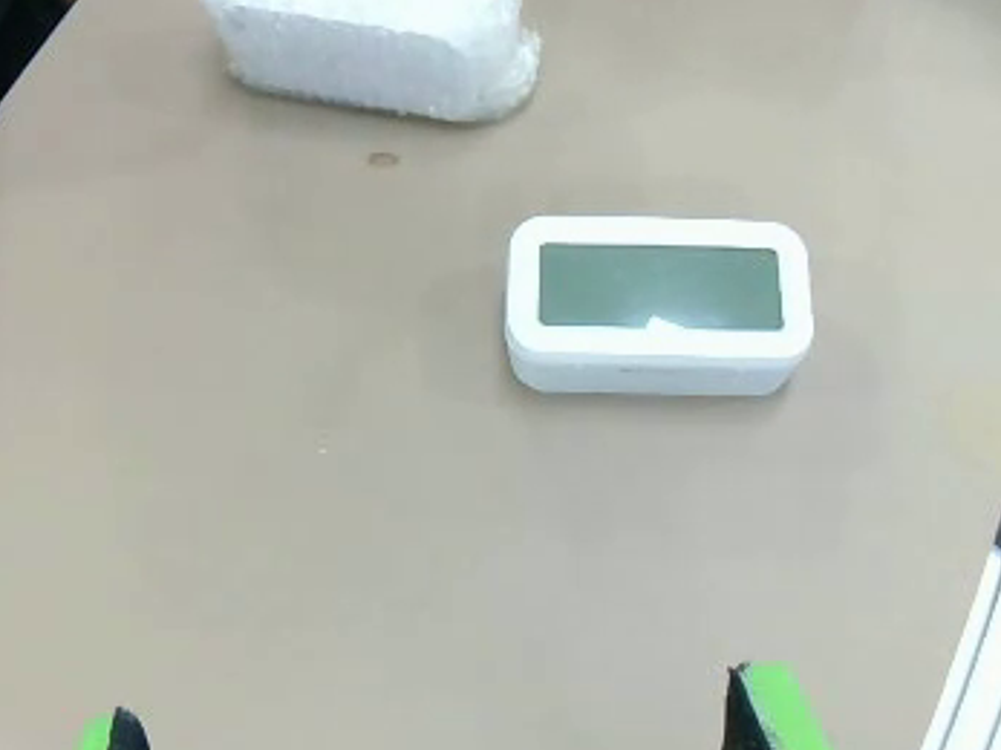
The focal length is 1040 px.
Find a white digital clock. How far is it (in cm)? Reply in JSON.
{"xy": [624, 304], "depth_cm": 44.6}
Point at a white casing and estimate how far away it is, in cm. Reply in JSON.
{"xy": [662, 362], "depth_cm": 44.0}
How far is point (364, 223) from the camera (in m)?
0.527
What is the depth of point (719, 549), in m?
0.451
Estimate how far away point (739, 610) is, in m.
0.441
